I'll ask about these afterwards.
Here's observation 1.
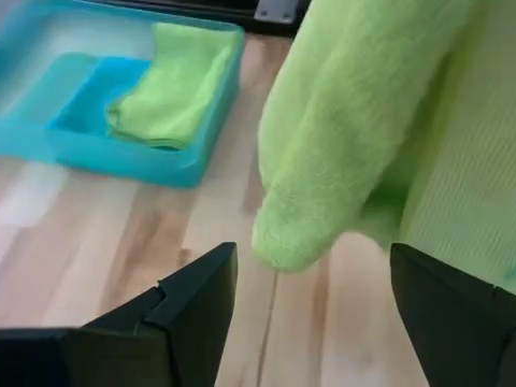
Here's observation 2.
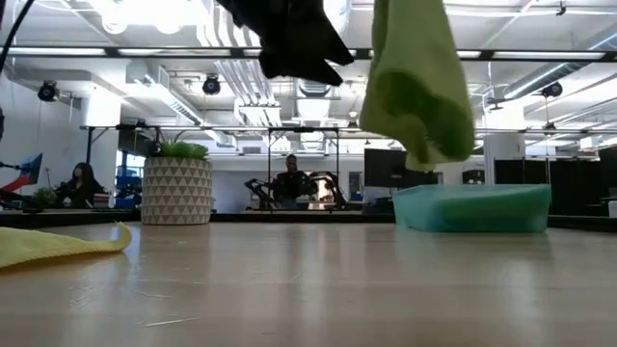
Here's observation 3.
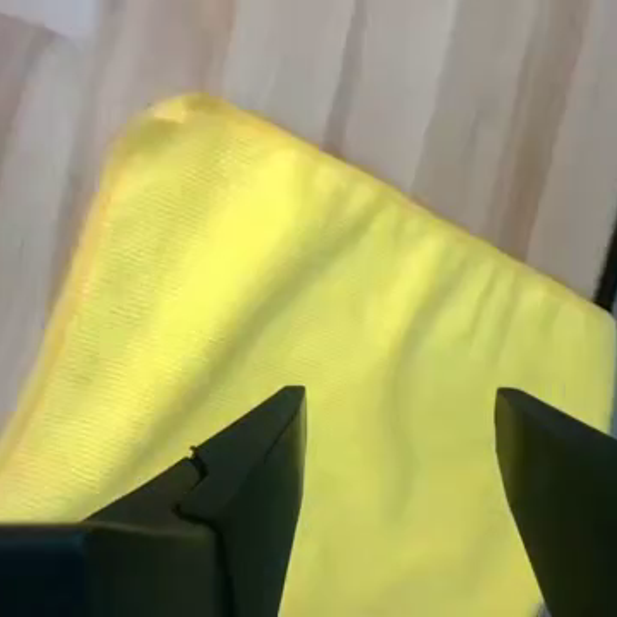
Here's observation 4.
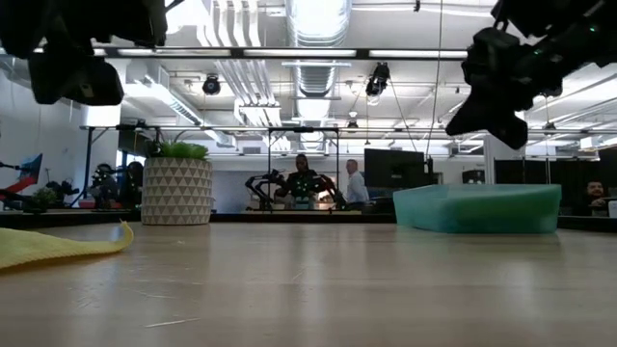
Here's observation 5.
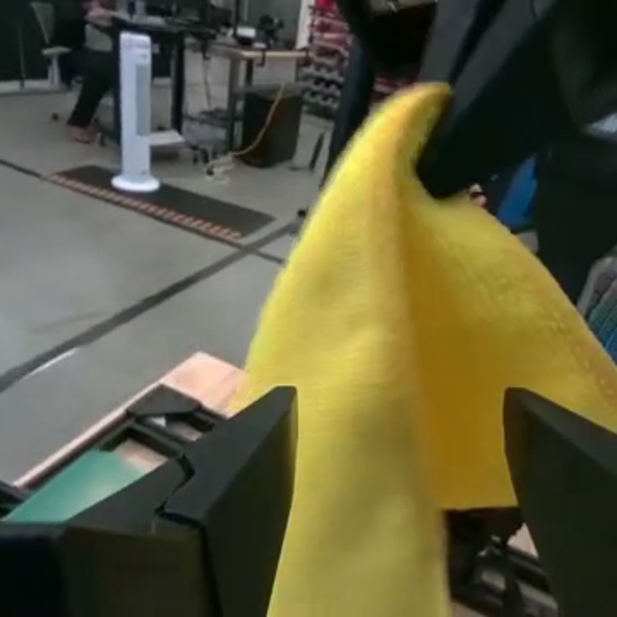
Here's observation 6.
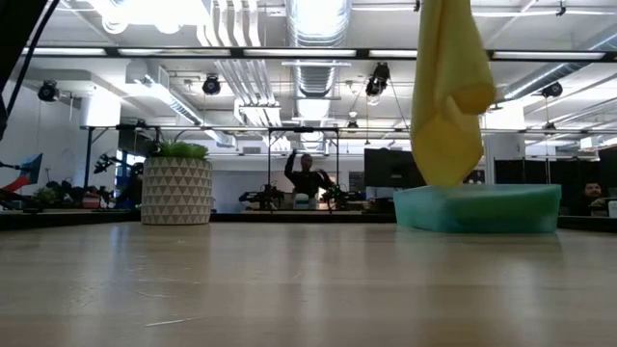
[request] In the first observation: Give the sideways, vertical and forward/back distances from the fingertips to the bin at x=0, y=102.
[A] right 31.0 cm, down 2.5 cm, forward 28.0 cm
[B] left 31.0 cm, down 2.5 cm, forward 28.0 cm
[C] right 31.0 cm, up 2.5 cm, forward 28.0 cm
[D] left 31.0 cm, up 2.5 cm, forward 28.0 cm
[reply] D
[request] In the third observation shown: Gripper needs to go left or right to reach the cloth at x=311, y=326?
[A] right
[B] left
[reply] B
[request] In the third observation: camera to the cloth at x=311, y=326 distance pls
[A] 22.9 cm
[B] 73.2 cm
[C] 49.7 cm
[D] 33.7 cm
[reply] A
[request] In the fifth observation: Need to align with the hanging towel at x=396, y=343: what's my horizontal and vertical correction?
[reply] left 0.1 cm, up 1.2 cm
